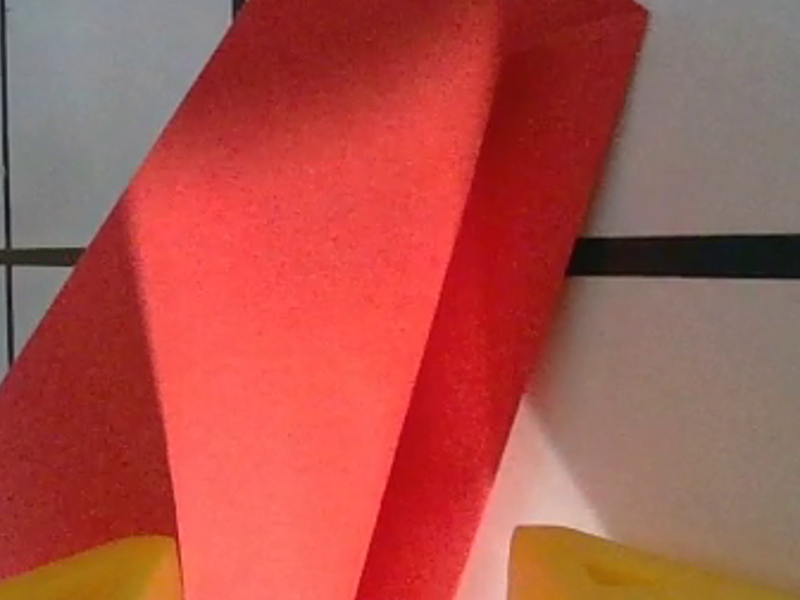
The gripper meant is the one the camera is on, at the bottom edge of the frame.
What is the red paper near [227, 367]'s position relative to the fingertips, in the tool frame, in m? A rough figure will do.
Left: 0.01 metres / up: 0.02 metres / forward: 0.01 metres
